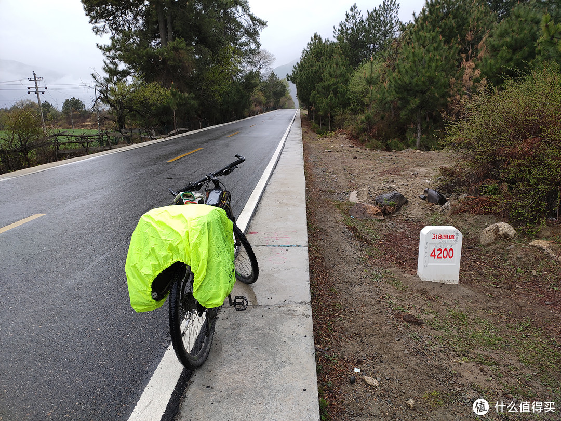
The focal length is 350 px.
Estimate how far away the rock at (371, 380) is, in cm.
249.0
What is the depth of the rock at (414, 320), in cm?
321.1
